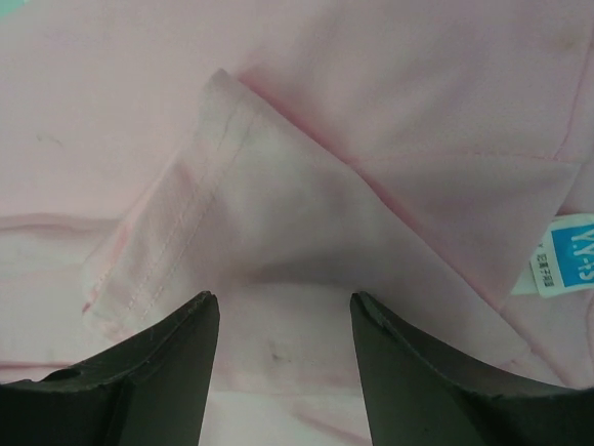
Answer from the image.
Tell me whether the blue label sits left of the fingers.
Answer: no
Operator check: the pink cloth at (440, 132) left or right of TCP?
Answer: right
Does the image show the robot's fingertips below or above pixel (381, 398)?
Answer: above
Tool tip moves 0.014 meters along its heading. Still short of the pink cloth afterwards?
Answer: yes
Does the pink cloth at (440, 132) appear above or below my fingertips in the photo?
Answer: above
